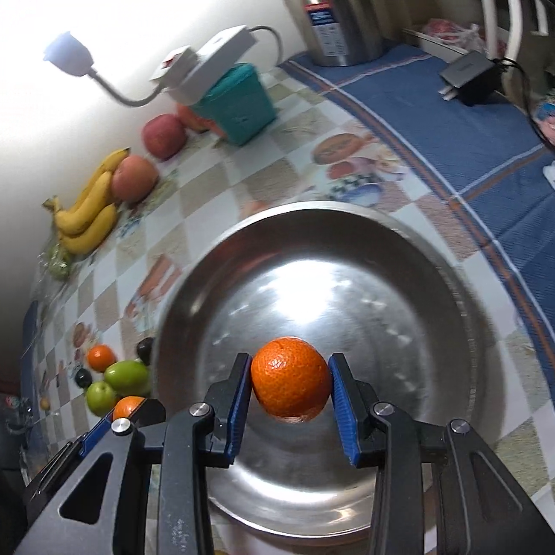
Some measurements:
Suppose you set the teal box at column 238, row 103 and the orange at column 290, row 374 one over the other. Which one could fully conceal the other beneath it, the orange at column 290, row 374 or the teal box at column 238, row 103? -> the teal box
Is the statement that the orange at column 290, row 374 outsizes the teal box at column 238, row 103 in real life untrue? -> yes
